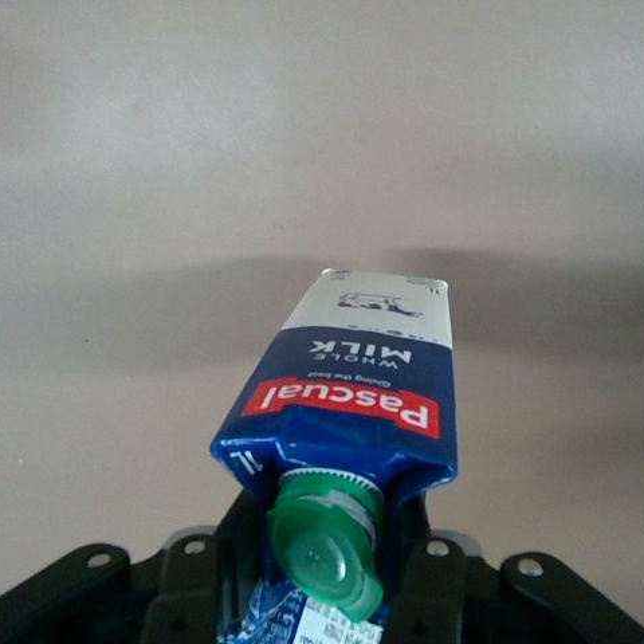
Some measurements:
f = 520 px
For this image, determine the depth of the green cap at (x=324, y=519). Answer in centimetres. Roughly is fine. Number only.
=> 12
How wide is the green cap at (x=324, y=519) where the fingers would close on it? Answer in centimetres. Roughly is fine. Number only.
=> 3
